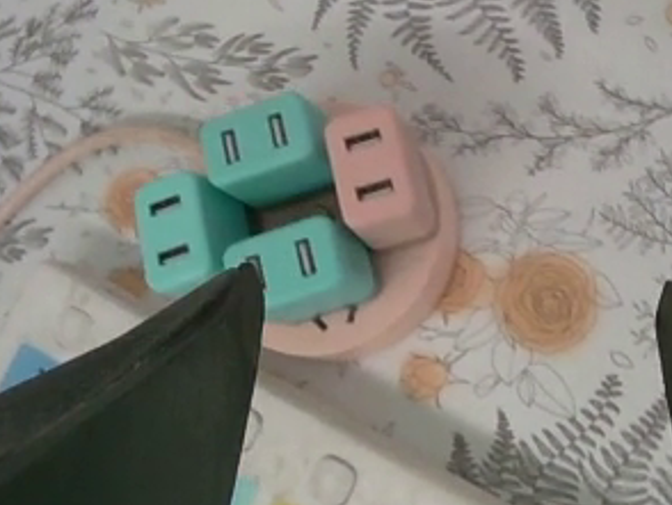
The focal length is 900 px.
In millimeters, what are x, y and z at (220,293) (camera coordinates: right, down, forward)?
(-16, 6, 134)

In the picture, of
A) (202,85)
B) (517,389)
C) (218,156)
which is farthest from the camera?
(202,85)

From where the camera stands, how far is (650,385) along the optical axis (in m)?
0.328

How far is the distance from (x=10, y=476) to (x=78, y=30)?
40.0 centimetres

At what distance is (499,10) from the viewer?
1.217 ft

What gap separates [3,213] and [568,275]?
0.843 feet

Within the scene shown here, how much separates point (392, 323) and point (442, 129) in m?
0.087

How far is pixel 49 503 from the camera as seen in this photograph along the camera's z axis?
0.267ft

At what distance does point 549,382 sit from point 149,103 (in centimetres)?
21.9

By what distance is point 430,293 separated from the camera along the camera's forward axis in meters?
0.346

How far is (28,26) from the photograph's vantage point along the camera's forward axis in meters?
0.453

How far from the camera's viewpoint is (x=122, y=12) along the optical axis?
0.436 m

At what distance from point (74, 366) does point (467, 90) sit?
288mm

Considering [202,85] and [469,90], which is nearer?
[469,90]

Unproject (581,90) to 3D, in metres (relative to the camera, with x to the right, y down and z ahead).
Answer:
(0.100, -0.066, 0.354)

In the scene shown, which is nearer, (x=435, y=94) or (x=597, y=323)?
(x=597, y=323)

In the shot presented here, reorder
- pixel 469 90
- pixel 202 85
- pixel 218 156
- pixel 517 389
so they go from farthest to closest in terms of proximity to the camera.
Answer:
1. pixel 202 85
2. pixel 469 90
3. pixel 517 389
4. pixel 218 156

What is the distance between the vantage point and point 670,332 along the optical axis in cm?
13.4

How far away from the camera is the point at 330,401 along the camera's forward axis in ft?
1.218

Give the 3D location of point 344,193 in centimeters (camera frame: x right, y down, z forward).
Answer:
(0.3, -2.0, 30.0)

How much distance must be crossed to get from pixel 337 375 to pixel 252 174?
10.0 cm

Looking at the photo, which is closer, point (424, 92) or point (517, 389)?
point (517, 389)

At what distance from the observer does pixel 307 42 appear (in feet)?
1.311
